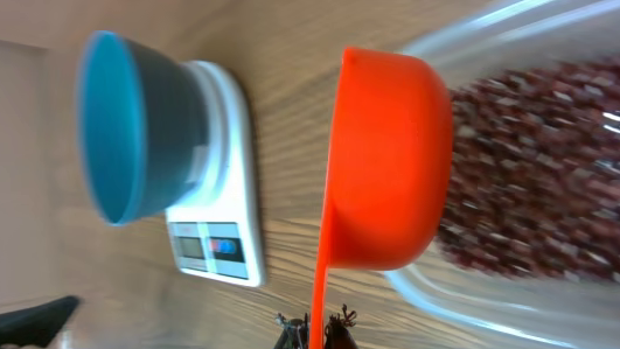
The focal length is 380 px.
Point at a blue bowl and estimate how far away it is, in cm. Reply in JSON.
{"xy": [143, 126], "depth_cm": 27.1}
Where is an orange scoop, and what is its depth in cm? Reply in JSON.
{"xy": [391, 133], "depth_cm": 9.7}
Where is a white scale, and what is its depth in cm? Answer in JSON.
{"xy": [213, 216], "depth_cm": 36.9}
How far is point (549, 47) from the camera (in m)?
0.18
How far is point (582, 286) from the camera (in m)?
0.18
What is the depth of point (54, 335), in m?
0.42
